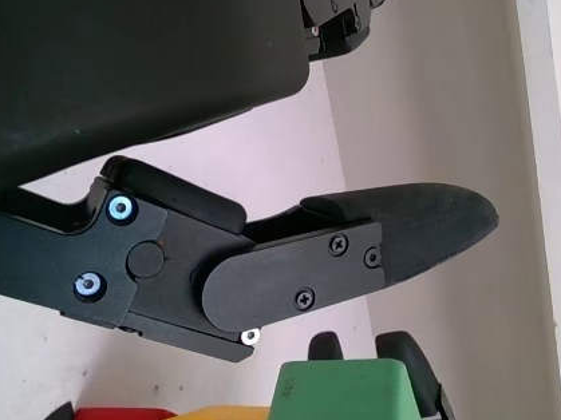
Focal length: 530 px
### I need the actual distance from the spot at 475,162 to the spot at 95,351, not the on-screen one. Tell me briefly.
Close to 42.7 cm.

### Now find how far the spot at 81,375 is from the spot at 538,68. Answer in a sentence.
I'd say 46.2 cm.

### Which has the larger distance to the camera, the spot at 538,68 or the spot at 249,194? Answer in a sentence.
The spot at 538,68 is deeper.

### i need the depth for the spot at 95,351
Tell me briefly.
Close to 21.8 cm.

### Of the spot at 81,375 and the spot at 530,22, which lies nearer to the camera? Answer in a sentence.
The spot at 81,375 is closer.

### What distance separates the spot at 423,24 from the camera? Tell me briefly.
Close to 50.7 cm.

